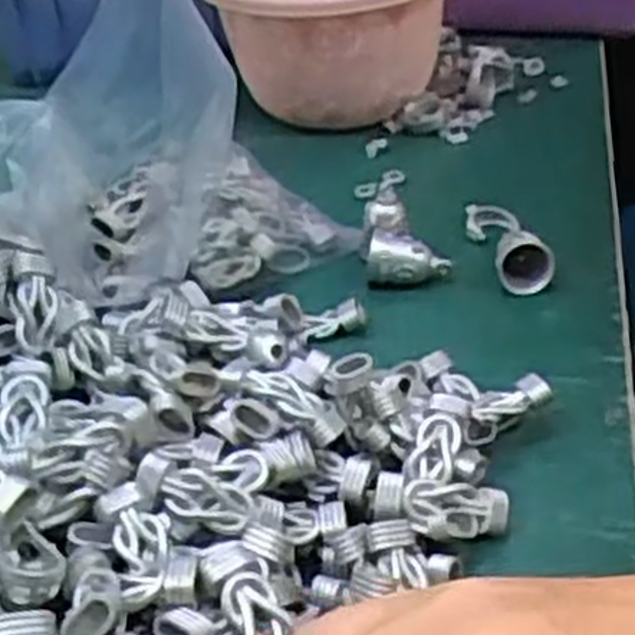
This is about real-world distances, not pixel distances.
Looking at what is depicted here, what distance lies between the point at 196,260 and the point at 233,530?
0.185 metres

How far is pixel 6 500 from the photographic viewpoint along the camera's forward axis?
0.306 m

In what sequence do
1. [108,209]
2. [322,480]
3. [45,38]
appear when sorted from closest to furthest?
[322,480], [108,209], [45,38]

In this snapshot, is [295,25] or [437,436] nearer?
[437,436]

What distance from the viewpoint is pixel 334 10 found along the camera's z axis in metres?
0.567

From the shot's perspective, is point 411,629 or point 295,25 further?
point 295,25

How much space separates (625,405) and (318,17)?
27.8cm

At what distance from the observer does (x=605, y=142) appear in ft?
1.966

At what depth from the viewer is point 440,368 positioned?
42.5 cm

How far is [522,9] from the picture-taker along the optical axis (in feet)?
2.310

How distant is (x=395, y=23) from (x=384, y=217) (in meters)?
0.137

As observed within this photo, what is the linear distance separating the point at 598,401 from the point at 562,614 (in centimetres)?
18.4

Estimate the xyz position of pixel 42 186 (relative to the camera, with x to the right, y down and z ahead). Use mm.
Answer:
(-127, -61, 520)

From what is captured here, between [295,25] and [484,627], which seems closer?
[484,627]

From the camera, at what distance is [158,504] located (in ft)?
1.084

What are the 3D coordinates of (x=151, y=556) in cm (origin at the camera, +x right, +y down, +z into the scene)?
(-4.8, 6.9, 31.6)

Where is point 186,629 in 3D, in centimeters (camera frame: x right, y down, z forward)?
(-3.5, 8.3, 28.9)

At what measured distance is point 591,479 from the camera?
0.378m

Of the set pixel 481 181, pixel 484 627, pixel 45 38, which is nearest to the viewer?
pixel 484 627

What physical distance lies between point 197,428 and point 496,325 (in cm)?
16.4

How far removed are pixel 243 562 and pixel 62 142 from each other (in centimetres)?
28.0

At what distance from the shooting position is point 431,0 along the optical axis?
22.80 inches

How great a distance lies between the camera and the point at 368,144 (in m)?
0.615
